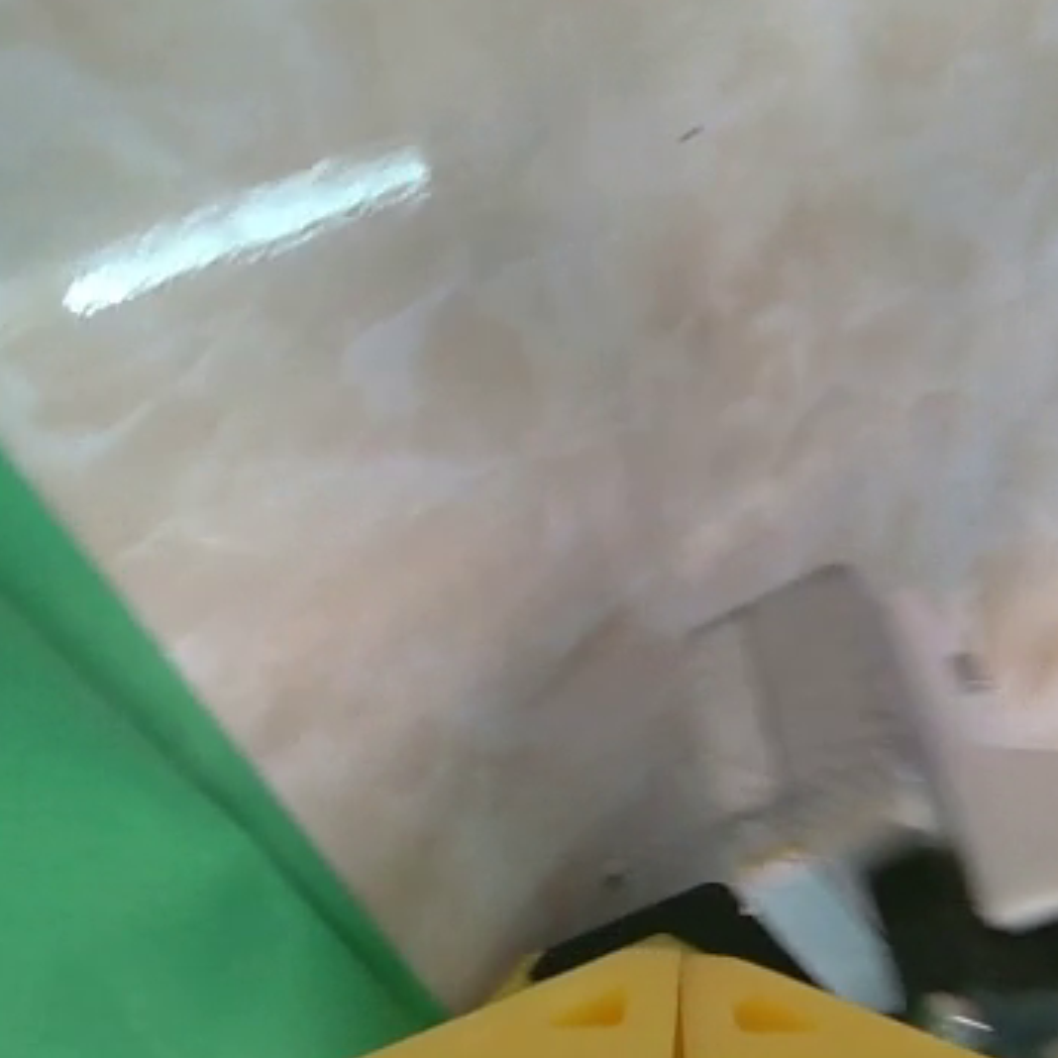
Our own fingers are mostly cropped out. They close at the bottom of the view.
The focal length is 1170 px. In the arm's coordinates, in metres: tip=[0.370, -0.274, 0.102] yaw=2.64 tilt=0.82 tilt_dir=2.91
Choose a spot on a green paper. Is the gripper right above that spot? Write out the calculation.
Green paper: pixel (28, 893)
Where the gripper would land: (185, 709)
Gap right in the picture: about -0.022 m
Gap up in the picture: about -0.018 m
Picture right, in the arm's axes = (cos(yaw), sin(yaw)) = (cos(2.64), sin(2.64)) = (-0.877, 0.481)
Picture up, in the arm's axes = (-sin(yaw), cos(yaw)) = (-0.481, -0.877)
Move = gap right * picture right + gap up * picture up = -0.022 * (-0.877, 0.481) + (-0.018) * (-0.481, -0.877) = (0.028, 0.005) m
Goal = tip + move = (0.370, -0.274) + (0.028, 0.005) = (0.398, -0.269) m
Distance to move = sqrt(0.028^2 + 0.005^2) = 0.028 m
Lined up (within 0.02 m)? 0.028 >= 0.02, so no
